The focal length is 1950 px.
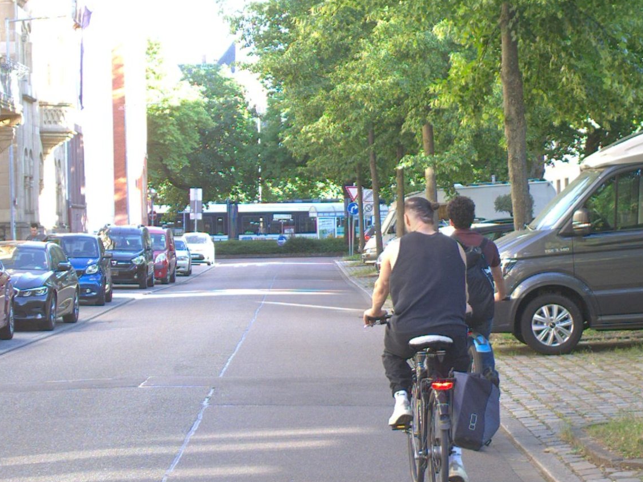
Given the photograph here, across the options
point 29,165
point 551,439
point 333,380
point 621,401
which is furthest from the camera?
point 29,165

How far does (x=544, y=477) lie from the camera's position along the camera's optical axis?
40.9ft

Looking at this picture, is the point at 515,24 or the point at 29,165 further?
the point at 29,165

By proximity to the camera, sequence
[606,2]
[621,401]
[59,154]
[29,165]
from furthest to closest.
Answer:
[59,154], [29,165], [606,2], [621,401]

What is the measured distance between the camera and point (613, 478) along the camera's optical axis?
1202cm

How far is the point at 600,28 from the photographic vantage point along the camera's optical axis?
25.5 m

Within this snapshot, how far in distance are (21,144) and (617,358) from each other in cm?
2679

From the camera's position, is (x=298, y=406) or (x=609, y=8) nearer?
(x=298, y=406)

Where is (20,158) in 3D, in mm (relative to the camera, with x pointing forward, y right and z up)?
(53404, -8242, 2253)

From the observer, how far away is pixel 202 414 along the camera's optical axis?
1610cm

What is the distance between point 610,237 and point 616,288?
0.58 m

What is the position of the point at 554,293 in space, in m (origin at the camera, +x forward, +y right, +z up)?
(22.42, 2.68, -0.60)

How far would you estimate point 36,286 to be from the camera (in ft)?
104

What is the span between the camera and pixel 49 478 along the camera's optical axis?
12.3 m

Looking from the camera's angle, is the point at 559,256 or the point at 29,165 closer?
the point at 559,256

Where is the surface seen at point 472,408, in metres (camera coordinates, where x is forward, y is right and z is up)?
(10.15, 0.79, -0.87)

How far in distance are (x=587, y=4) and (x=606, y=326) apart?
5473 millimetres

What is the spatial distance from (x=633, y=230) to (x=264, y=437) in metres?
8.84

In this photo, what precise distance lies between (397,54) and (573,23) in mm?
8824

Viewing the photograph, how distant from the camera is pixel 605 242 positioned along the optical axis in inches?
869

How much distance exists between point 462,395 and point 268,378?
971 centimetres

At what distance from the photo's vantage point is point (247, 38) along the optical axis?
3824 centimetres

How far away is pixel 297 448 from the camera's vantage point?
14.0 meters
